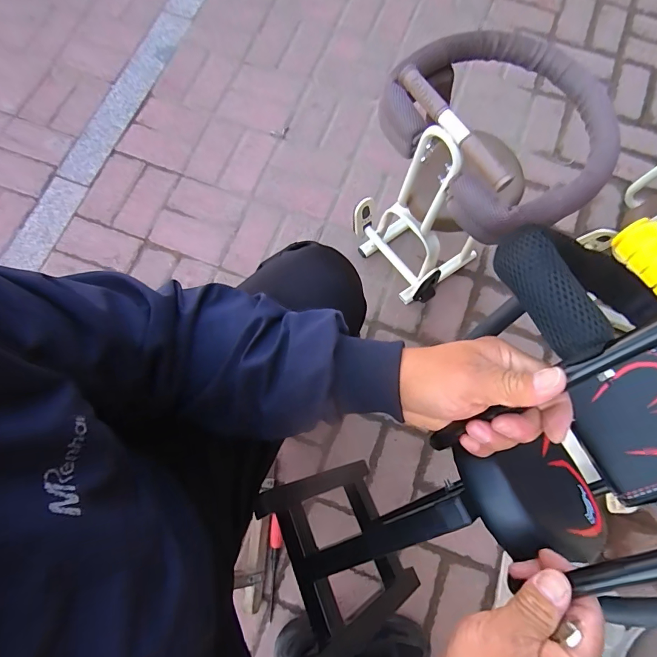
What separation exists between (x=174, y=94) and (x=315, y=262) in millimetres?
1014

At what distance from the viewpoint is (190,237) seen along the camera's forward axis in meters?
0.976

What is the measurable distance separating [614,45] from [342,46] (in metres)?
0.713

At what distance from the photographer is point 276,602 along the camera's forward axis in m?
0.766

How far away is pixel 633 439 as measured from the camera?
42.2cm

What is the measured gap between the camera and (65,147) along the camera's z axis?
1.024 metres

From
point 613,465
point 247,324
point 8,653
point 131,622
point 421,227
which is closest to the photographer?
point 8,653

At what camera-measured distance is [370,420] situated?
0.867m

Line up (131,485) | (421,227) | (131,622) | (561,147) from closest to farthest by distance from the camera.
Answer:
(131,622)
(131,485)
(421,227)
(561,147)

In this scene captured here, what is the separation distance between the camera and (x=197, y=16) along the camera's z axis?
1.106 meters

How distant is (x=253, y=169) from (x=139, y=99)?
0.380 m

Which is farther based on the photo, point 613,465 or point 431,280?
point 431,280

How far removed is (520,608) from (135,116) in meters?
1.259

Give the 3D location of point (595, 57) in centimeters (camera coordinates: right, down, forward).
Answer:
(69.4, -70.5, 101.5)

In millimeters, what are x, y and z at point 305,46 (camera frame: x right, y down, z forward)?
(-64, -772, 1068)

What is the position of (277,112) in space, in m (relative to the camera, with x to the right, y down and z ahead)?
(-0.138, -0.582, 1.051)

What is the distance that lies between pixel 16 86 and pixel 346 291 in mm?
1296

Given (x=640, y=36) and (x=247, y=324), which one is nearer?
(x=247, y=324)

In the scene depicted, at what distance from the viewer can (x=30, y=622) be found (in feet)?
0.594

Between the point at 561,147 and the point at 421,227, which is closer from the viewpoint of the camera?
the point at 421,227

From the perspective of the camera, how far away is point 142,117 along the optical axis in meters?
1.045

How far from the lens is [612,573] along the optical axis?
0.816 ft

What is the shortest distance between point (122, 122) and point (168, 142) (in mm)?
151
